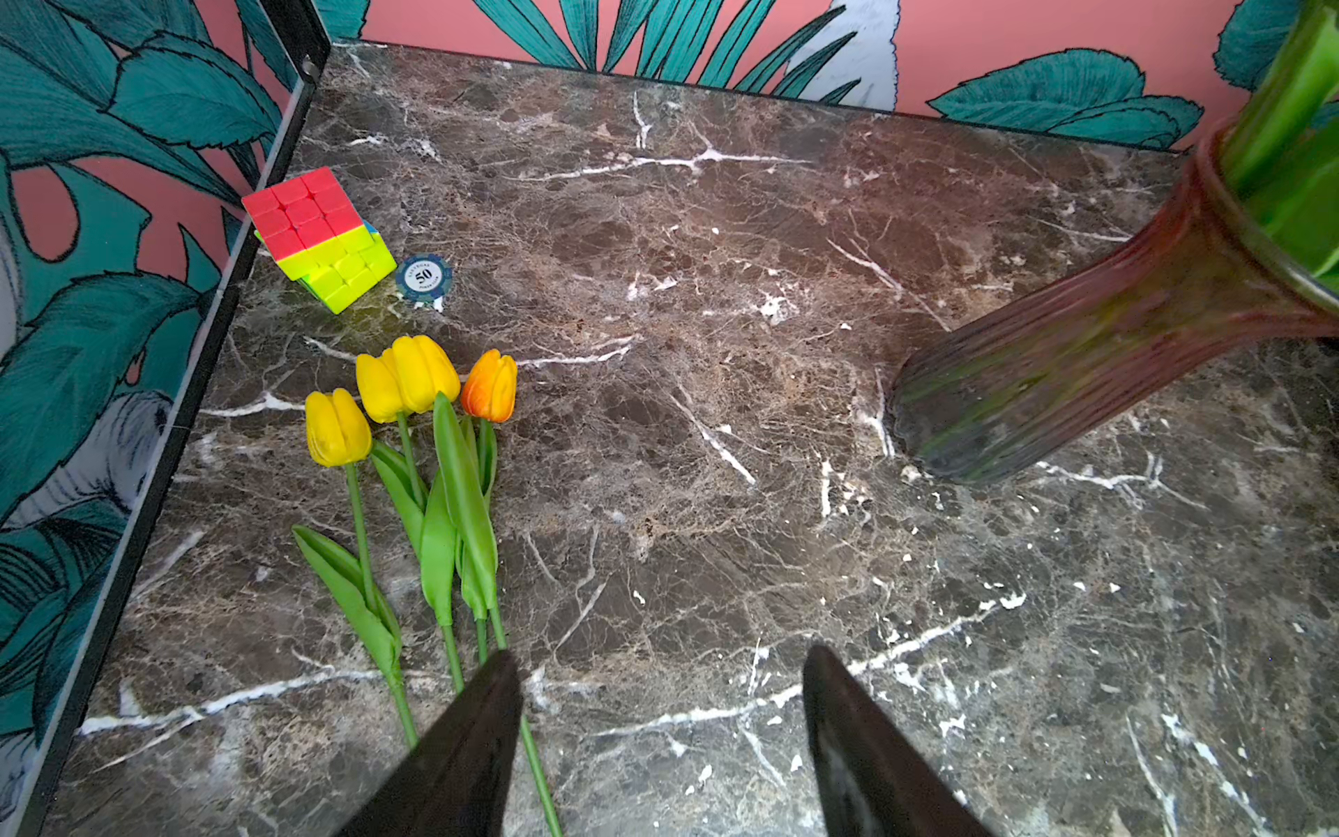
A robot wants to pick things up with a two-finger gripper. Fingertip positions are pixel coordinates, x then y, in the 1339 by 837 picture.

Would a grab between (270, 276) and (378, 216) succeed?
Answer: Yes

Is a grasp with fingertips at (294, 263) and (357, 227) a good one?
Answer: No

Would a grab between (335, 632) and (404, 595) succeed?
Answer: Yes

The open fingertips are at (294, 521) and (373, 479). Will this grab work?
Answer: No

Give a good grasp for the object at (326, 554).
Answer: [[318, 618], [404, 578]]

